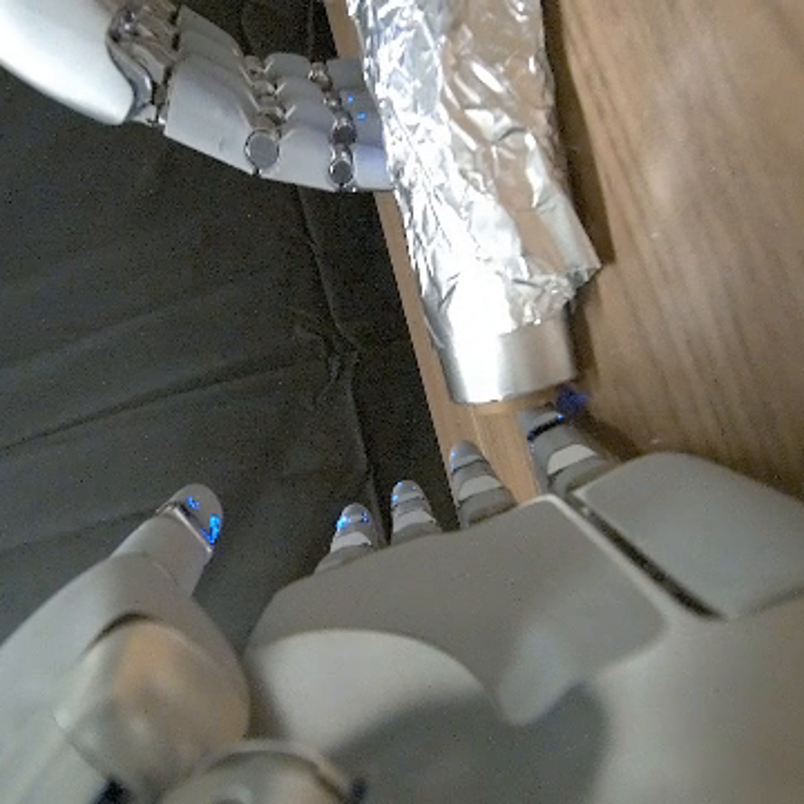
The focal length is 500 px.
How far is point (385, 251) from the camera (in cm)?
55.9
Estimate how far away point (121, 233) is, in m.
0.563
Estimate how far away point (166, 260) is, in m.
0.554
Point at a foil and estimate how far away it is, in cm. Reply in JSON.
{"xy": [456, 56], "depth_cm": 13.4}
